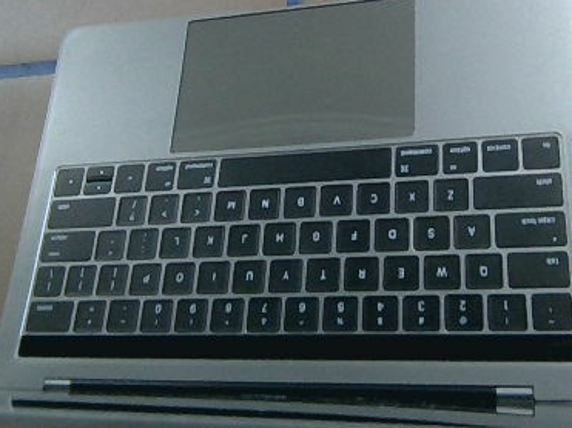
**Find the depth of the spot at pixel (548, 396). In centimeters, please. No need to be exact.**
29 cm

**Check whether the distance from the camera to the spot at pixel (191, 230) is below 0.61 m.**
Yes

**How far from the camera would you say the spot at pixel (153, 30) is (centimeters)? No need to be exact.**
43 cm

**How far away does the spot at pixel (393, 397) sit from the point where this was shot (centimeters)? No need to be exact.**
32 cm

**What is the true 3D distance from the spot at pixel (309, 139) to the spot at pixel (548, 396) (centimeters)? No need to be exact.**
17 cm

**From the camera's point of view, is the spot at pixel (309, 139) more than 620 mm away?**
No

